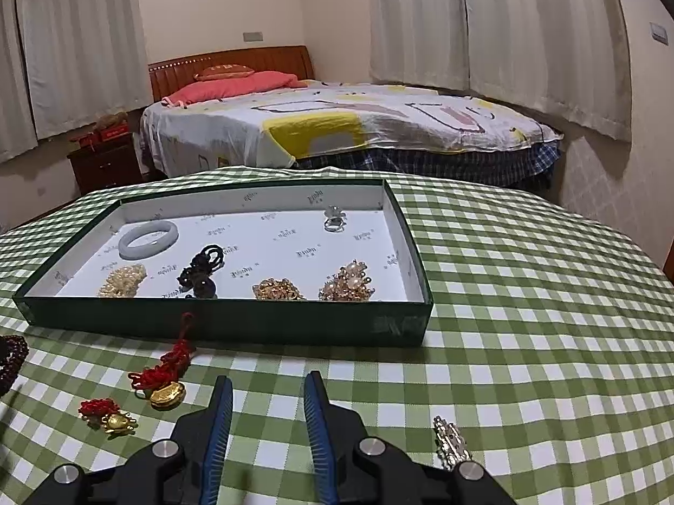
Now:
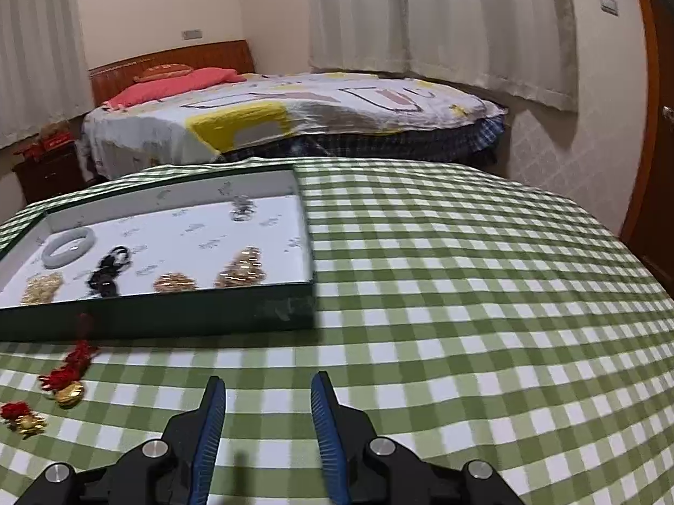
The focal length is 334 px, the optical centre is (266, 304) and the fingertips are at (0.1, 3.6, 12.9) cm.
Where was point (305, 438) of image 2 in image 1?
[419, 452]
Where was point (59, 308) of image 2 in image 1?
[150, 303]
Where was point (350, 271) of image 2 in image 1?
[446, 294]
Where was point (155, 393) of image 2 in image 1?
[268, 401]
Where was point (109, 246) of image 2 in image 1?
[199, 243]
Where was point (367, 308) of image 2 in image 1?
[464, 331]
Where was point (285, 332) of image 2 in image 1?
[393, 348]
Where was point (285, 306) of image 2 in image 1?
[399, 324]
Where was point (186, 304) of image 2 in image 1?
[295, 313]
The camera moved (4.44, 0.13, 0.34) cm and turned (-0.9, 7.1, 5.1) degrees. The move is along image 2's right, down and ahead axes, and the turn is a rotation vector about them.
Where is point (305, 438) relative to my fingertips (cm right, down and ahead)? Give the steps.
Same point in image 1: (419, 452)
Lens distortion: too large to triangulate
Depth by eye ≈ 14.4 cm
Right of the camera ≈ 1.8 cm
Down from the camera ≈ 6.2 cm
Offset = (right, down, depth) - fingertips = (1.8, 6.2, 14.4) - (0.1, 3.6, 12.9) = (1.7, 2.6, 1.5) cm
If I closed now, would that point be between the fingertips? no
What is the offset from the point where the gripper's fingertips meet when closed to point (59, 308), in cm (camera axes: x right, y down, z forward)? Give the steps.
Same point in image 1: (150, 303)
Lens distortion: too large to triangulate
Depth by eye ≈ 18.7 cm
Right of the camera ≈ -13.5 cm
Down from the camera ≈ 0.3 cm
Offset = (right, down, depth) - fingertips = (-13.5, 0.3, 18.7) - (0.1, 3.6, 12.9) = (-13.6, -3.3, 5.8) cm
If I closed now, would that point be between the fingertips? no
